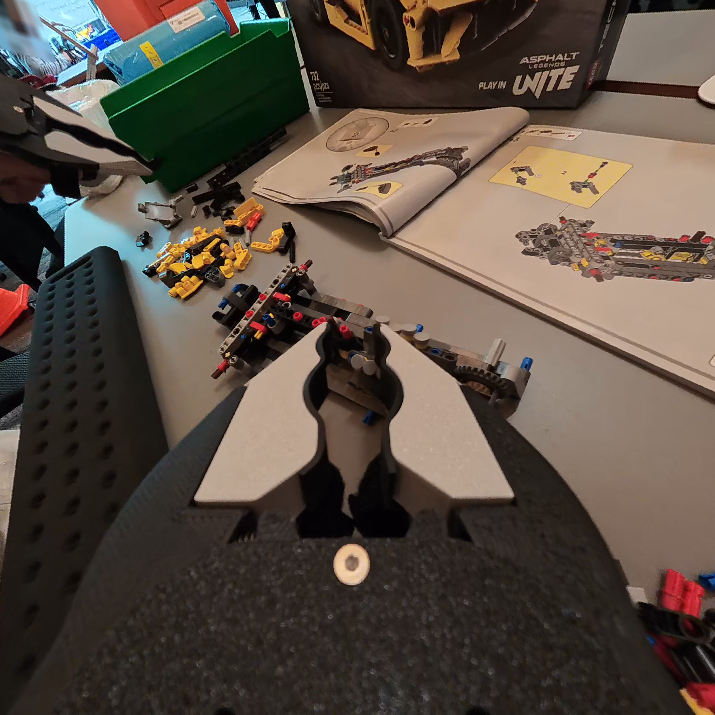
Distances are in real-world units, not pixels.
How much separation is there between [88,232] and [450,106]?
55.6 centimetres

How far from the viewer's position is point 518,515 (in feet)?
0.198

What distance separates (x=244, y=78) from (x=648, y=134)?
0.479 metres

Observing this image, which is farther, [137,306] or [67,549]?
[137,306]

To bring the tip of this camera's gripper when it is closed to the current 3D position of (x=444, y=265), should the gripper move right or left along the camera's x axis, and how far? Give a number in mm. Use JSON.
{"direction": "right", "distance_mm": 65}

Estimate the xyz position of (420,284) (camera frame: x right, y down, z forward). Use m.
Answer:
(0.047, -0.054, 0.224)

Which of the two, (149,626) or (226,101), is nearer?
(149,626)

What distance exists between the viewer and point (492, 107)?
0.331m

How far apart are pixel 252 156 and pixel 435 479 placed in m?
0.511

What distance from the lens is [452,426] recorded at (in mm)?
80

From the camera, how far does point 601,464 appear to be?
5.34 inches

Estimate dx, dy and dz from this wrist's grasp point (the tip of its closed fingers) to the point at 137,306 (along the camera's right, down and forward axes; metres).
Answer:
(-0.231, -0.039, 0.164)

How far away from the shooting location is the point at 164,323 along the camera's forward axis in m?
0.287

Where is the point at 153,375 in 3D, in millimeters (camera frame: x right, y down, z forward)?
(-170, 15, 251)

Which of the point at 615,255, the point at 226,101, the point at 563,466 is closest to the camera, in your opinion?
the point at 563,466

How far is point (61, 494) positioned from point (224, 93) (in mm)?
509

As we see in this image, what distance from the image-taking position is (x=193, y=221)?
0.391 metres

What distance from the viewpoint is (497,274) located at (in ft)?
0.676

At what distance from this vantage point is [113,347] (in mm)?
253

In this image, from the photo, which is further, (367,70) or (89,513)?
(367,70)

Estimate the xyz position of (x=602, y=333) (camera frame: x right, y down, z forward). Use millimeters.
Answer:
(135, -13, 165)

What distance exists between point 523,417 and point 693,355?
0.085 meters

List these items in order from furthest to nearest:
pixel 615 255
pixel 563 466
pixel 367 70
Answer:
pixel 367 70 → pixel 615 255 → pixel 563 466

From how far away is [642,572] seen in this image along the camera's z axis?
0.114 m

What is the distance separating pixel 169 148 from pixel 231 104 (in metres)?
0.108

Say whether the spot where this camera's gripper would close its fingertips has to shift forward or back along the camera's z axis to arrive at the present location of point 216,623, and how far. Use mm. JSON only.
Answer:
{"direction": "back", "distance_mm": 109}

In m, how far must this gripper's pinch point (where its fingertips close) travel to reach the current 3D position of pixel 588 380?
0.124
